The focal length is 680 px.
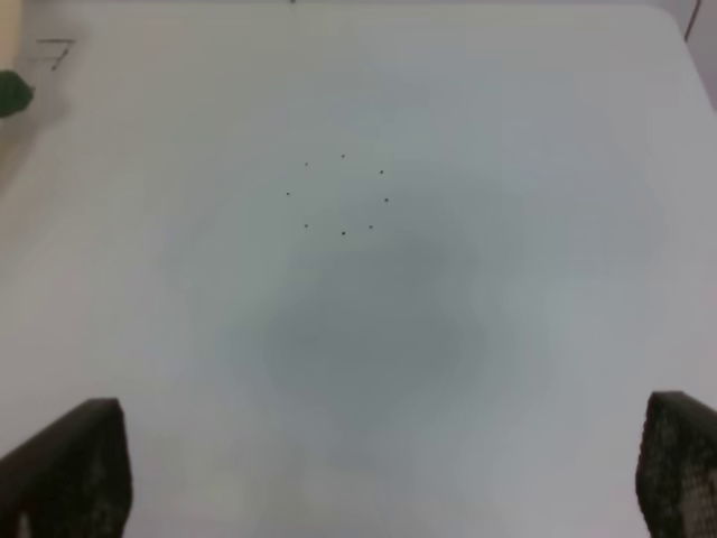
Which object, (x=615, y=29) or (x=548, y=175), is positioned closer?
(x=548, y=175)

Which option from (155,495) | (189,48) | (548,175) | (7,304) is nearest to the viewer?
(155,495)

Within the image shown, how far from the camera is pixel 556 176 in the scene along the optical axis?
1.658ft

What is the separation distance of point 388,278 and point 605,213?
16.4cm

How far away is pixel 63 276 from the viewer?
44.2 cm

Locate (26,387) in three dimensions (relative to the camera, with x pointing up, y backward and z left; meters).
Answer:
(-0.066, -0.387, 0.188)

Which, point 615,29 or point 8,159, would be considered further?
point 615,29

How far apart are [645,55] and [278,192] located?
0.357 meters

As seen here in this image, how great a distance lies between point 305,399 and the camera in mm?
383

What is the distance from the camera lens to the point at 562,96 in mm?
568

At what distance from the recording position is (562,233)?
18.40 inches

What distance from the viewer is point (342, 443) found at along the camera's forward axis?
0.366 m

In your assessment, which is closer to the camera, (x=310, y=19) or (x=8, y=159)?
(x=8, y=159)

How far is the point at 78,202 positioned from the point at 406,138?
245 mm

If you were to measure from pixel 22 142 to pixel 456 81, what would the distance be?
350 millimetres

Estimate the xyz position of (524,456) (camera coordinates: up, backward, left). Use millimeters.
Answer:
(-98, -362, -86)

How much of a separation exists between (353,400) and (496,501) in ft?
0.303

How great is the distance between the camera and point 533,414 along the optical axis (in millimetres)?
378

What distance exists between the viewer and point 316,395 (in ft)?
1.263

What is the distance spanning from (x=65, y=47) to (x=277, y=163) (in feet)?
0.823

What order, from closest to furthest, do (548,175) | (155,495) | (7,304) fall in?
(155,495) → (7,304) → (548,175)

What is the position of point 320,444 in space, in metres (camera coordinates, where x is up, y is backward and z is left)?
(-0.093, -0.366, 0.021)

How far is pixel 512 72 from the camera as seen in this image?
592 mm
